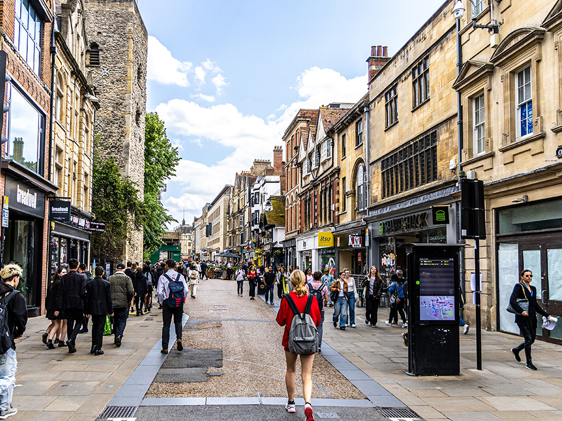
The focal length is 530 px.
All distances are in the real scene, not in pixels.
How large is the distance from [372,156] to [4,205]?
55.2 ft

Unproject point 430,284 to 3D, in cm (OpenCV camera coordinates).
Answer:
(243, 122, 887)

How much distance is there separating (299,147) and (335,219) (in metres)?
11.7

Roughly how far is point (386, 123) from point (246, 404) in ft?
63.9

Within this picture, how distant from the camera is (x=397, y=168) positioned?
74.8ft

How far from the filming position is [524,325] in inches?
386

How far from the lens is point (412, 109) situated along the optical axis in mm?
21367

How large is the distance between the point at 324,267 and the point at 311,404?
25508mm

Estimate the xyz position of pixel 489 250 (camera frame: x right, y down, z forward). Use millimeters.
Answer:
(5818, 1135, 15384)

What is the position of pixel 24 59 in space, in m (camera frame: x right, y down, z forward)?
(-7.80, -4.59, 15.92)

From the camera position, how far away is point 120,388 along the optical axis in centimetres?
731

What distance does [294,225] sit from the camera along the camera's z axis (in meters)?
43.3

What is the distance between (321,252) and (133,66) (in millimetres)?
18400

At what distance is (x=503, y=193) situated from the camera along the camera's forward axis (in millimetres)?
14829

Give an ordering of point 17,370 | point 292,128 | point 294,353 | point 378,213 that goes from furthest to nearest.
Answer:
point 292,128
point 378,213
point 17,370
point 294,353

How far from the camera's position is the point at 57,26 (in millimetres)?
20528

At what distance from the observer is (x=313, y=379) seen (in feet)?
27.3

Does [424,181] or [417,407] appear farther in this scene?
[424,181]

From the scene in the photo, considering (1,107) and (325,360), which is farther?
(325,360)

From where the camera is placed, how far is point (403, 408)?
6.80 m

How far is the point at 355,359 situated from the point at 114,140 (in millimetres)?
29353

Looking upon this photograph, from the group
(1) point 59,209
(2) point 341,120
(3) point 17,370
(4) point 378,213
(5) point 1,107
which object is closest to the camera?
(5) point 1,107
